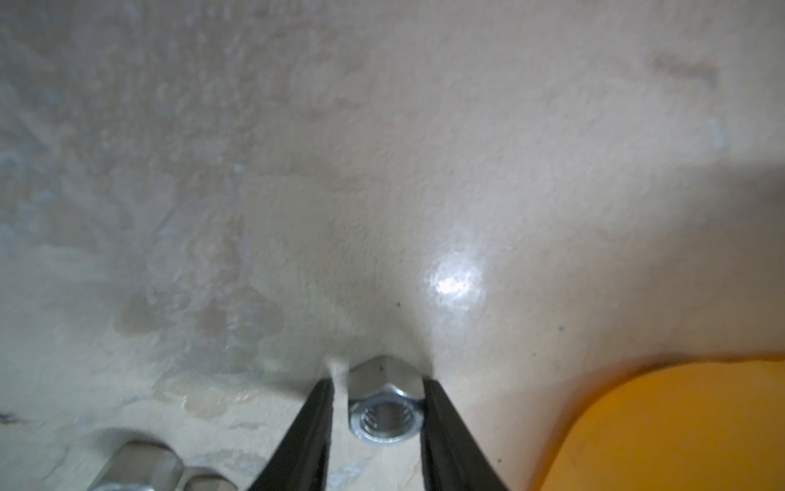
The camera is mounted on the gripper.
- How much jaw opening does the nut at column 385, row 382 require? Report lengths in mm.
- 22 mm.
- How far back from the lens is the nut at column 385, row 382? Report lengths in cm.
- 8.0 cm.
